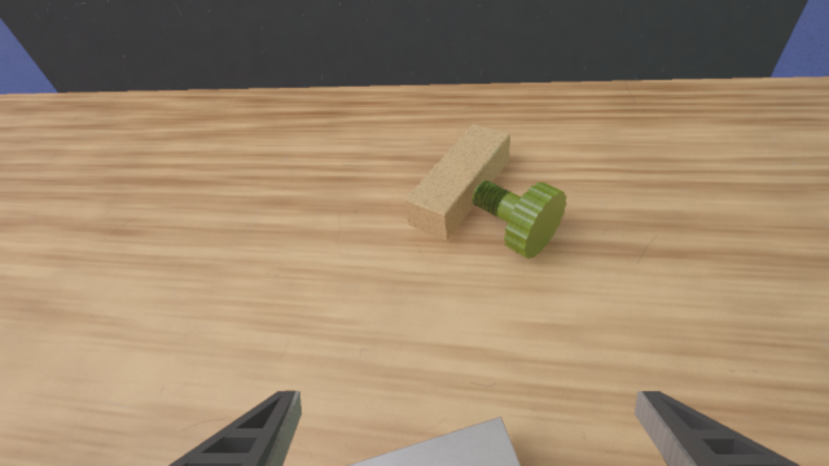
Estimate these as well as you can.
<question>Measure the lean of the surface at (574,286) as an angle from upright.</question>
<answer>90°.</answer>
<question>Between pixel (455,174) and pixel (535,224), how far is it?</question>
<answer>2.4 inches.</answer>
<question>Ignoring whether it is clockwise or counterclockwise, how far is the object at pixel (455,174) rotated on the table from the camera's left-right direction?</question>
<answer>56°.</answer>
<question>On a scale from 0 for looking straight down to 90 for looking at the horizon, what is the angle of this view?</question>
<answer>42°.</answer>
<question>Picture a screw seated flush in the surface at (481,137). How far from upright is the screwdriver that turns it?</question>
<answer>0°.</answer>
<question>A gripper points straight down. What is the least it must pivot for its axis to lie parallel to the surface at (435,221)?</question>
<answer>0°.</answer>
